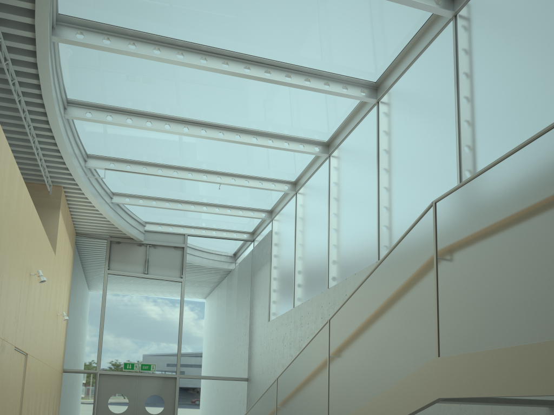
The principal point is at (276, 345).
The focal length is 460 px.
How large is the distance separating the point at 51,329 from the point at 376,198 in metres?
6.55

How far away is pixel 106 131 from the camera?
7976 mm

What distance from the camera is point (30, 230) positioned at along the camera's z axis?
21.0 ft

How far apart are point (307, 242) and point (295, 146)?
1.84 metres

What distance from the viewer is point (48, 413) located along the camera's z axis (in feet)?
31.0

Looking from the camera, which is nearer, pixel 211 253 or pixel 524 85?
pixel 524 85

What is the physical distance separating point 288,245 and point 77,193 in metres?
4.55

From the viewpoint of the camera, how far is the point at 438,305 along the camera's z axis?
2821 mm

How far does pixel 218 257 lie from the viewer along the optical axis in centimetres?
1298

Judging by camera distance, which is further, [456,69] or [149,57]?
[149,57]

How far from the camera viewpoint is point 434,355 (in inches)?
111

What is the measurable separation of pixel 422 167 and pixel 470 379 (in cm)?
413

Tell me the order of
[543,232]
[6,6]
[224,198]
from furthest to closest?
[224,198] → [6,6] → [543,232]

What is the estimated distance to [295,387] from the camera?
5013mm

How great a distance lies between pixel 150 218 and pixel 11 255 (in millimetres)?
6995

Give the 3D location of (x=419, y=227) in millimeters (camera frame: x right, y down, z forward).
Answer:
(951, -786, 3066)

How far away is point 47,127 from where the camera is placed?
22.9ft

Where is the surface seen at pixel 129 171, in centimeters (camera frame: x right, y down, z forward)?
(-290, -341, 902)

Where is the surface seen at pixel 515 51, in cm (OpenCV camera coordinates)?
(231, -285, 445)

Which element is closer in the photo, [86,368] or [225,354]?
[86,368]

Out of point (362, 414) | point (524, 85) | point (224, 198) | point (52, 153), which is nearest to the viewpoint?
point (362, 414)

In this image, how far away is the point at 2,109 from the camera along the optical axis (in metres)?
6.52

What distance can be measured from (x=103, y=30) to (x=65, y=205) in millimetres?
4622
